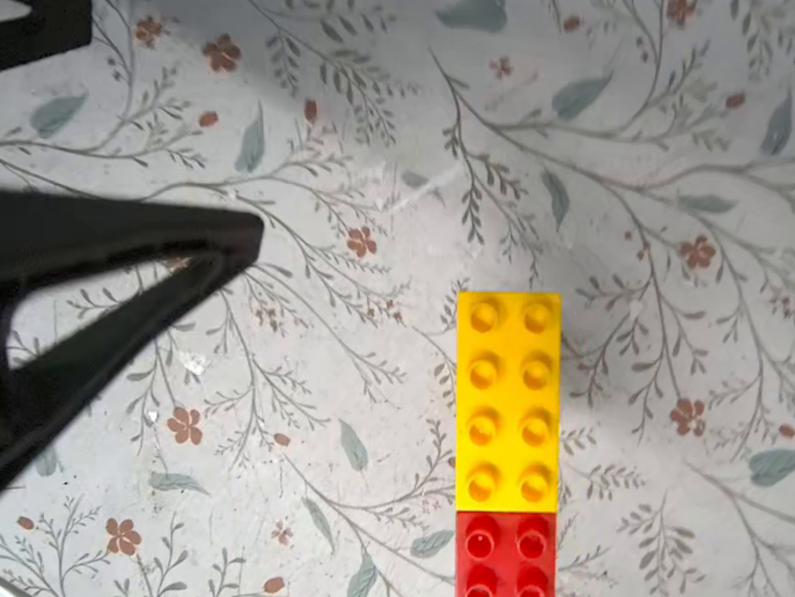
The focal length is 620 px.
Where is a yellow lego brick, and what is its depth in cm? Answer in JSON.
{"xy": [510, 327], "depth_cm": 18.7}
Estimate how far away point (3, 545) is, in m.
0.314
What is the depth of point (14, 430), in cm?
12.8
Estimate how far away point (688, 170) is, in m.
0.298
